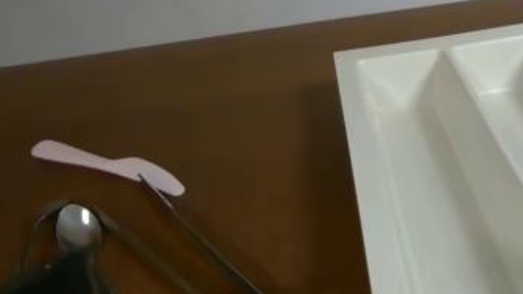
1. In this image, is the big silver metal spoon @ <77, 226> less than 0.19m from the tips of the fingers? Yes or no?
no
